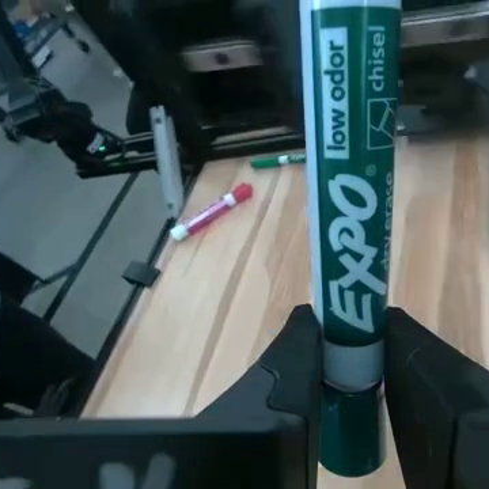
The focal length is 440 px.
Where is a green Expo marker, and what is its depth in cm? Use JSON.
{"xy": [349, 27], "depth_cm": 7.1}
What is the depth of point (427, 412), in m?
0.07
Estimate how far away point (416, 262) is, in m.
0.42
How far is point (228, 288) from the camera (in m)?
0.49
